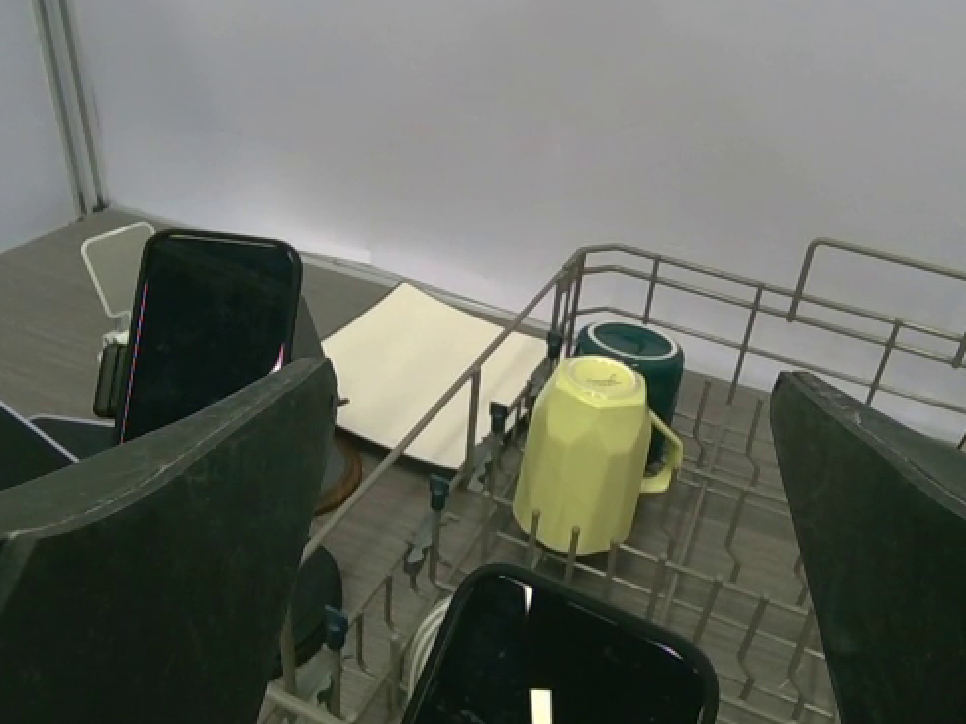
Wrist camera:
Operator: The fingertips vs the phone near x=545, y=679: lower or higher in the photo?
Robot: Higher
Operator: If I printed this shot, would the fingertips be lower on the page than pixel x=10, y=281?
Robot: Yes
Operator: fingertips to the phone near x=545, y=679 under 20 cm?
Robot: Yes
